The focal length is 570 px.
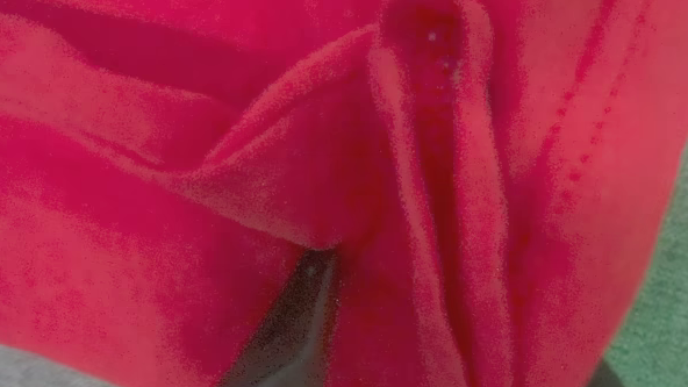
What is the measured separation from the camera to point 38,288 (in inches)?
4.34

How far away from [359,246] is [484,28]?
4.0 centimetres

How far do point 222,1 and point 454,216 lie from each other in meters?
0.051

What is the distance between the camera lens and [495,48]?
0.276ft

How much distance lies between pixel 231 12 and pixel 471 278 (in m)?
0.057

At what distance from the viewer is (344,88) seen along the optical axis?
89 millimetres

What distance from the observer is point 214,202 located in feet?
0.319

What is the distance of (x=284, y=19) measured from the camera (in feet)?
0.302

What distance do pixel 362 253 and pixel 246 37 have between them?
40 mm

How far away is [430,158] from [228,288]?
0.042 meters

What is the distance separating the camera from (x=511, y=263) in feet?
0.281

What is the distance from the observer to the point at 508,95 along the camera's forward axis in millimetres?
85

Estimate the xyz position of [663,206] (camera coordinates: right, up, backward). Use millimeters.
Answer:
(50, -2, -84)

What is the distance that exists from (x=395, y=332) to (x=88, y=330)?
0.184ft

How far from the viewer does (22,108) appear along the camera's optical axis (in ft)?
0.334

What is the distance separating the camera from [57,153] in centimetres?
10.4

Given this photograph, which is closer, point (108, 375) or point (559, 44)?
point (559, 44)

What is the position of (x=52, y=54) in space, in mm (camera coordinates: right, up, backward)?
(-47, 23, -98)

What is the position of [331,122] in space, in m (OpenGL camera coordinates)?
(-0.002, 0.011, -0.091)
